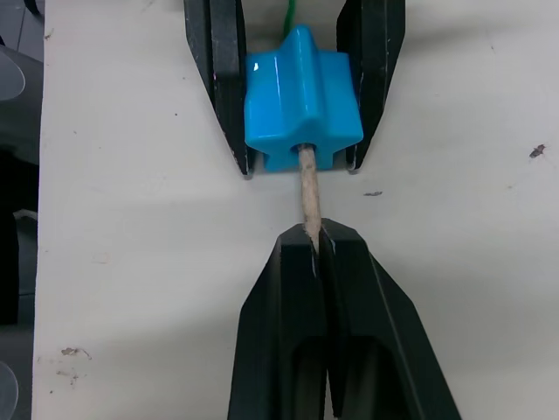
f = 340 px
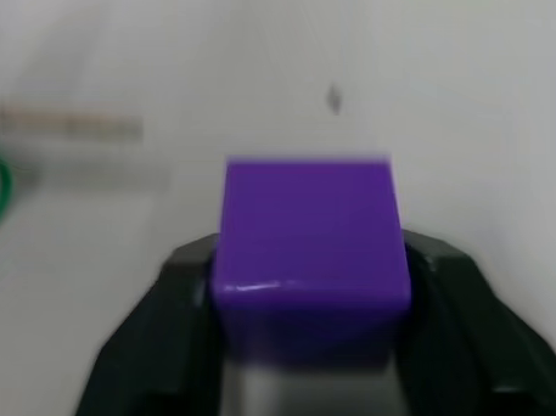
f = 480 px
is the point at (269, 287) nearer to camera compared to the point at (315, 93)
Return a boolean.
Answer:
true
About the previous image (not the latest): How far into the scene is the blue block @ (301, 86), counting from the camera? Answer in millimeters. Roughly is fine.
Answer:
It's 92 millimeters away.
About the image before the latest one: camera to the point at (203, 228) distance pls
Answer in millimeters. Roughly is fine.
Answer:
I'd say 103 millimeters.
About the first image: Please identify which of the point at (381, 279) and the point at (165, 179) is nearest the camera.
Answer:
The point at (381, 279).
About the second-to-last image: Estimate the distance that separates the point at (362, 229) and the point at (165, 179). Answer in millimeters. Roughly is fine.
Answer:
Just about 63 millimeters.
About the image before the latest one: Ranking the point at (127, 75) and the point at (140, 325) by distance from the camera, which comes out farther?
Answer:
The point at (127, 75).
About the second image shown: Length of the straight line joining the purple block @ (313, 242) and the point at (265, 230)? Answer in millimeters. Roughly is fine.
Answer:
Roughly 8 millimeters.
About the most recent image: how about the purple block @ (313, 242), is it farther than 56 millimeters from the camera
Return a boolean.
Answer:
true
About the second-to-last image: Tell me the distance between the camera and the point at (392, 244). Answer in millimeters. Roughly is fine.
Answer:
Depth: 103 millimeters.
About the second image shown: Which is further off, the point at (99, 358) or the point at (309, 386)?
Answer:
The point at (309, 386) lies farther out.
